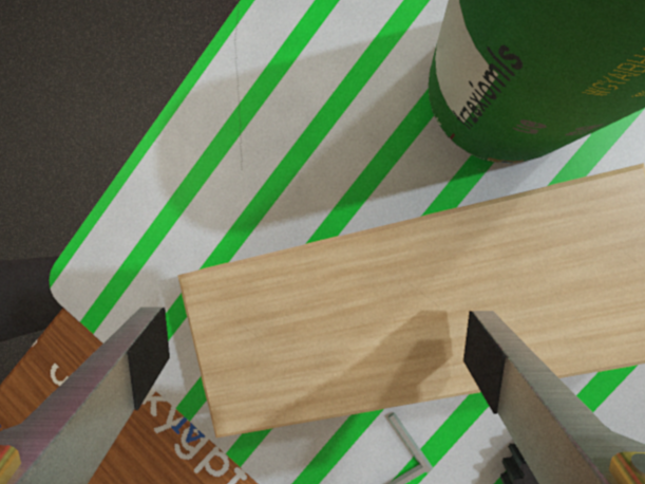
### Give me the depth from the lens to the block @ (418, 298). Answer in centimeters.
approx. 12.4 centimeters

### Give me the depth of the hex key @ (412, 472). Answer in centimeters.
approx. 15.2 centimeters

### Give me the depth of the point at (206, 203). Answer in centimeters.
approx. 16.3 centimeters

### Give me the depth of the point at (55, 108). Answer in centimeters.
approx. 110.1 centimeters

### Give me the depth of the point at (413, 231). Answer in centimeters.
approx. 12.4 centimeters

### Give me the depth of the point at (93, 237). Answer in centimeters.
approx. 17.0 centimeters

